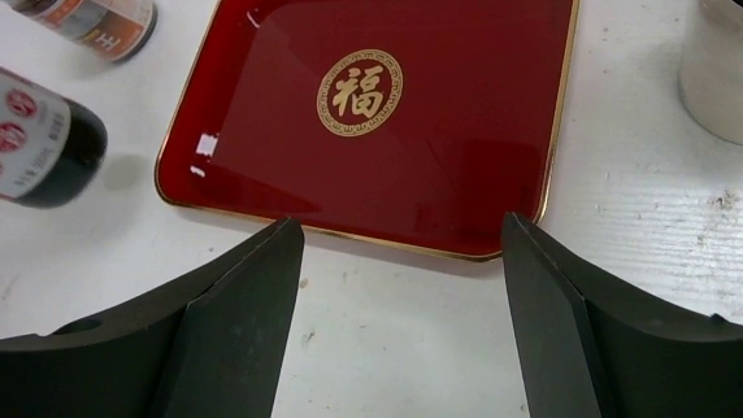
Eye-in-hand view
<question>Which is nearer to the fingers' tips: the tall bottle at column 53, row 139 or the tray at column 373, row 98?</question>
<answer>The tray.</answer>
